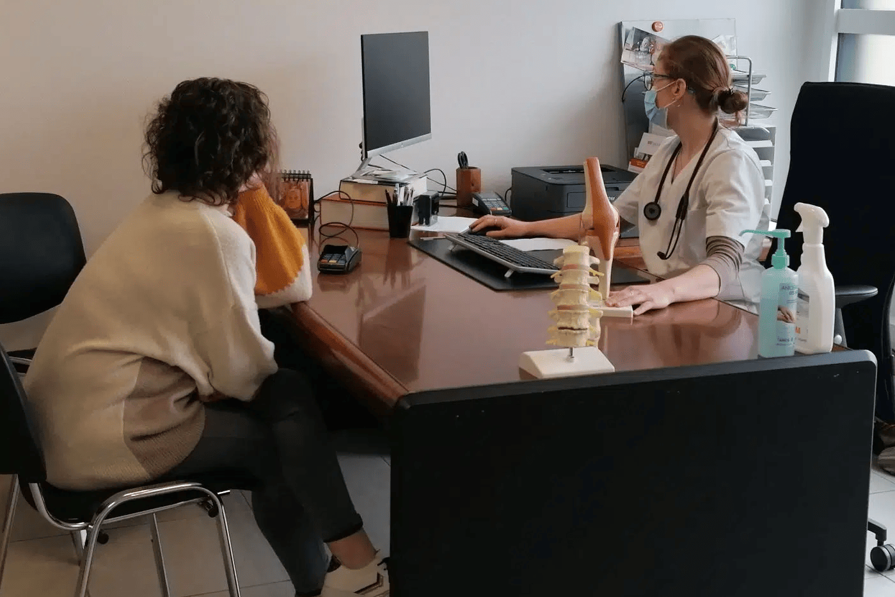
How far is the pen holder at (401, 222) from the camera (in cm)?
295.9
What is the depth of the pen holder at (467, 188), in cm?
356.4
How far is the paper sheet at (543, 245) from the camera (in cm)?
281.1
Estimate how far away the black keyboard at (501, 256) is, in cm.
259.2
